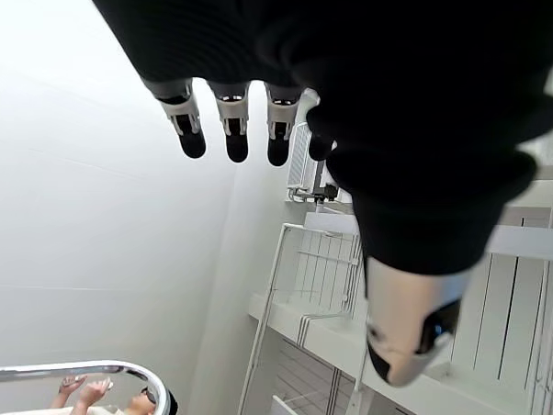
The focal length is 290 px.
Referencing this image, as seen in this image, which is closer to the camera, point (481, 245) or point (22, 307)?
point (481, 245)

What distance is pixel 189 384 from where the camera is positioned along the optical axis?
61.23 inches

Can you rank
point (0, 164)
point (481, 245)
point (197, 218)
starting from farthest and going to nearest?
point (197, 218)
point (0, 164)
point (481, 245)

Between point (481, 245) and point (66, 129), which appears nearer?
point (481, 245)

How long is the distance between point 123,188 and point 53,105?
0.421 meters

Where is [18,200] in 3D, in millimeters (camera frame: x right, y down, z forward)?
(-1026, -26, 1156)

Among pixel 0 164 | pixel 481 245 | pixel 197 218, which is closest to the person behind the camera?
pixel 481 245

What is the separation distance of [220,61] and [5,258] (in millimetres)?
1514

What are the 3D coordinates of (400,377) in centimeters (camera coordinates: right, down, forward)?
(3.7, 5.1, 8.2)

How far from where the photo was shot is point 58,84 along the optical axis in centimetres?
123.0

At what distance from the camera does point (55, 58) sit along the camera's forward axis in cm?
122.3

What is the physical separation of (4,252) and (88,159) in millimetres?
486

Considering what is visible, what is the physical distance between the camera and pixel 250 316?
1.752 metres

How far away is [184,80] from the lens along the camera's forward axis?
0.100 m

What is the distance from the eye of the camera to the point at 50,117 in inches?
47.77

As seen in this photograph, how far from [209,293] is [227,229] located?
1.236 ft

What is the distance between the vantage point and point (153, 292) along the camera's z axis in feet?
4.743

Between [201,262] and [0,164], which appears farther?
[201,262]

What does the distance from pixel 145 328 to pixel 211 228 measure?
23.61 inches

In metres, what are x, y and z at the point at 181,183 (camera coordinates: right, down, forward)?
(-0.502, -0.124, 1.518)

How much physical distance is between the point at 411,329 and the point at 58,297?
1557 mm

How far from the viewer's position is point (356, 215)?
6.8cm

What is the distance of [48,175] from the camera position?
121.0 centimetres
